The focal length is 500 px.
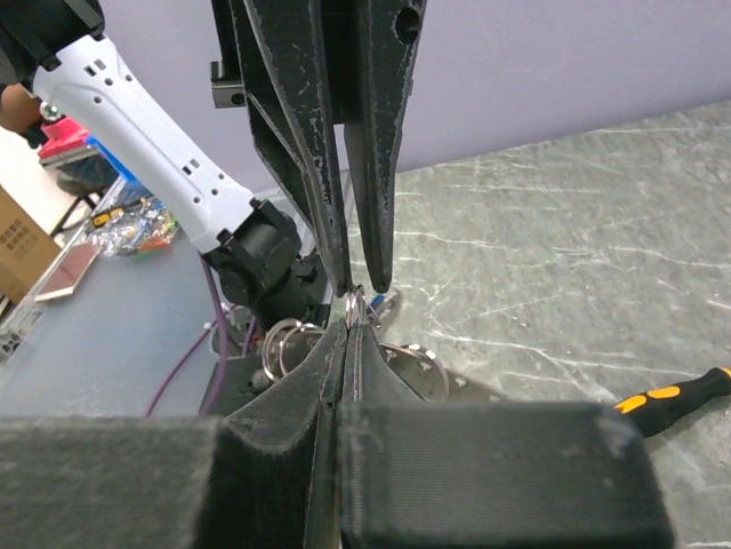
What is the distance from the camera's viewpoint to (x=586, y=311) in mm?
456

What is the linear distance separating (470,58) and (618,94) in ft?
0.660

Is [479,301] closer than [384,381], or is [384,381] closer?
[384,381]

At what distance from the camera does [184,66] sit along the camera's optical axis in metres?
0.675

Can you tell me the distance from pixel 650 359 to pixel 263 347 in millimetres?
369

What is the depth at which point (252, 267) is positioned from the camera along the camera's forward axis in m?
0.464

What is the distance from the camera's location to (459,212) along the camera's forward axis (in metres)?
0.620

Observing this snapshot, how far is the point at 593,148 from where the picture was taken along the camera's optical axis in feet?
2.044

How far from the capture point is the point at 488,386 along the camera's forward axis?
1.434 feet

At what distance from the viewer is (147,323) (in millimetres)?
668

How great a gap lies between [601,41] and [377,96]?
580mm

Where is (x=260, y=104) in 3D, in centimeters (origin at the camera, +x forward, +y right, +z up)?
(16.8, -3.6, 5.8)

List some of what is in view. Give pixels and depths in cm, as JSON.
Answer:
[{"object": "yellow-and-black screwdriver", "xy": [679, 400], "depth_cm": 35.1}]

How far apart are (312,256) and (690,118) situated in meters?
0.500

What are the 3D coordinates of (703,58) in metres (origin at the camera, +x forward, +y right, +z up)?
(0.595, 0.414, 0.264)

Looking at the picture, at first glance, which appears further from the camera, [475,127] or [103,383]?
[475,127]

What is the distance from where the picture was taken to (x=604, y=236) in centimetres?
51.3

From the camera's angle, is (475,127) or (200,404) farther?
(475,127)
